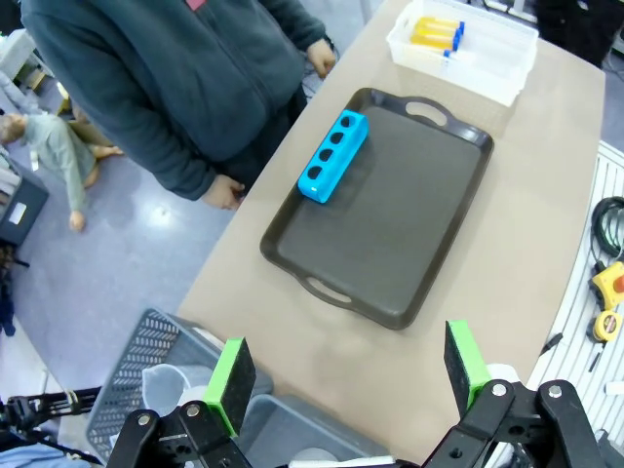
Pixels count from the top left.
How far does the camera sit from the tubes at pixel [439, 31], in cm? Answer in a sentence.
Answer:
Relative to the camera, the tubes at pixel [439, 31] sits at a depth of 67.3 centimetres.
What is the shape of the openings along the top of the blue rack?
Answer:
The openings are round.
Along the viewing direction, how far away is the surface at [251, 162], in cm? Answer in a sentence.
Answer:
The distance from the camera to the surface at [251, 162] is 77.2 centimetres.
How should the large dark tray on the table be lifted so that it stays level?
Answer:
By both end handles
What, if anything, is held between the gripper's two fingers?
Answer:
The gripper is open and is not holding anything.
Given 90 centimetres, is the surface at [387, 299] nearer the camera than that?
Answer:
yep
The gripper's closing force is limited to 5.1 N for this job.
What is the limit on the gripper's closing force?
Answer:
5.1 N
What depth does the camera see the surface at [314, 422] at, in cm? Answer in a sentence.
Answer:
The surface at [314, 422] lies at roughly 41.0 centimetres from the camera.
